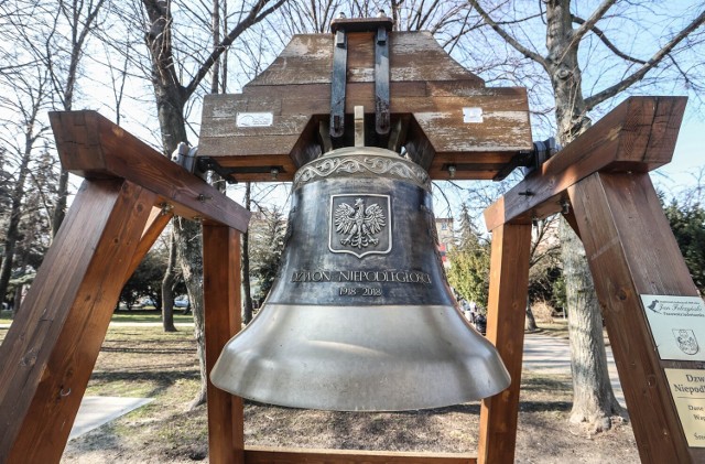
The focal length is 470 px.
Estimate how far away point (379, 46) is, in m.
1.865
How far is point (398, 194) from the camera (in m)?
1.572
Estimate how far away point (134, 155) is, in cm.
156.0
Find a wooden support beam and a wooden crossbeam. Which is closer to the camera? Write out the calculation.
Wooden support beam: at (220, 334), depth: about 228.3 cm
Wooden crossbeam: at (138, 166), depth: about 157.7 cm
Compare the depths: 157.7 < 228.3
Answer: wooden crossbeam
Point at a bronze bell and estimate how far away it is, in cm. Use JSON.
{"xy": [360, 300], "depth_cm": 137.0}
